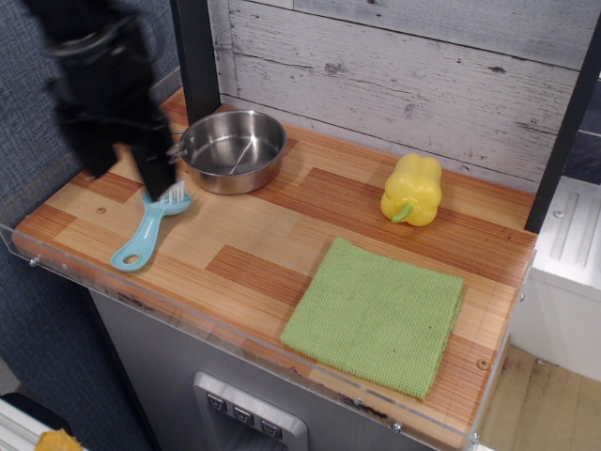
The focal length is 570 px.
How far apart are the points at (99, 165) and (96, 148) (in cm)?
1.3
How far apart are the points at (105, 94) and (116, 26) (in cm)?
3.9
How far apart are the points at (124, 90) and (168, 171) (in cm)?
6.0
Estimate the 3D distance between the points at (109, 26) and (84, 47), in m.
0.023
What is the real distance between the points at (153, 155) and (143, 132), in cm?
1.5
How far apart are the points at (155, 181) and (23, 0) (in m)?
0.123
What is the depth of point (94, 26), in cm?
31.1
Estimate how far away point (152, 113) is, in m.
0.340
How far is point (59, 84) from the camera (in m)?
0.371
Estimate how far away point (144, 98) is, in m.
0.352
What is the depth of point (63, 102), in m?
0.375
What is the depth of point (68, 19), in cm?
30.5
